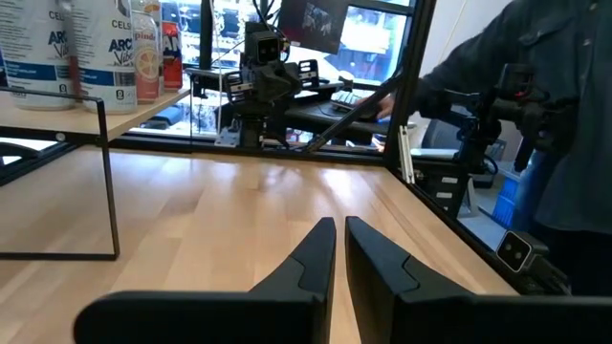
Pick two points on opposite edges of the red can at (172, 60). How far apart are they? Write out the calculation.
True span ≈ 11.6 cm
Edges: (171, 22), (173, 88)
Span in pixels = √((173 − 171)² + (88 − 22)²) = 66 px
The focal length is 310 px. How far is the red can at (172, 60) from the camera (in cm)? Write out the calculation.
Distance from the camera = focal length × true span ÷ span in pixels = 310 × 11.6 ÷ 66 = 54.5 cm
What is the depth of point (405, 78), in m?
0.730
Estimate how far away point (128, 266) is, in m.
0.339
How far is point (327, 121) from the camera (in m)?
0.989
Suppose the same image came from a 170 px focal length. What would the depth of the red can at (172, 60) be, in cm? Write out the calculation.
Distance from the camera = focal length × true span ÷ span in pixels = 170 × 11.6 ÷ 66 = 29.9 cm
